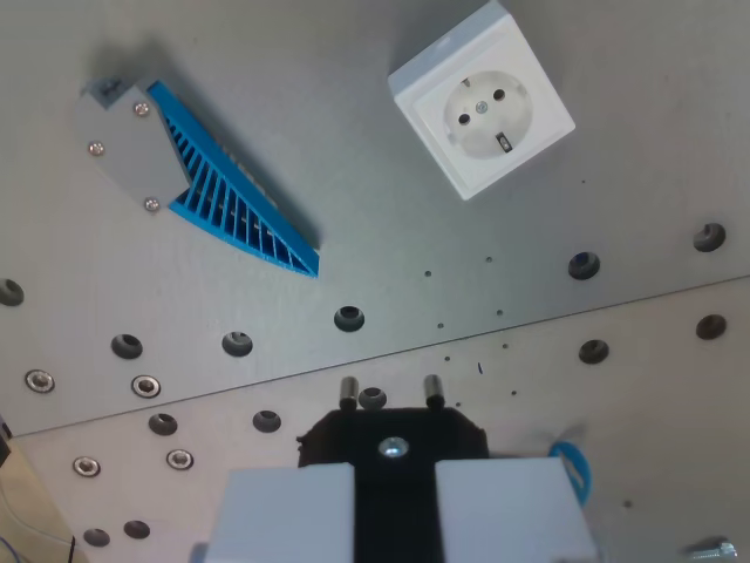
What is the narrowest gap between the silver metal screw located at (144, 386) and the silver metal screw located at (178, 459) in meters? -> 0.04 m.
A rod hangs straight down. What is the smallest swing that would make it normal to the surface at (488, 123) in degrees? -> 5 deg.
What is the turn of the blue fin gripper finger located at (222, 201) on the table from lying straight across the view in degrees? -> 52 deg.
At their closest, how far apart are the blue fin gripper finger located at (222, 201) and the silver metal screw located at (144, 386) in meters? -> 0.12 m.
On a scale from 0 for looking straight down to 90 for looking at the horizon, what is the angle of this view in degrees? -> 27 deg.
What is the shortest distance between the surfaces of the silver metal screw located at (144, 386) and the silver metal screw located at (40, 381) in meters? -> 0.05 m.
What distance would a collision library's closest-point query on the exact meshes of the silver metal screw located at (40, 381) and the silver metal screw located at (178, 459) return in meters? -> 0.08 m.
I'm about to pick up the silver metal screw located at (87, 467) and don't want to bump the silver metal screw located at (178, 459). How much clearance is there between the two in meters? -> 0.04 m.
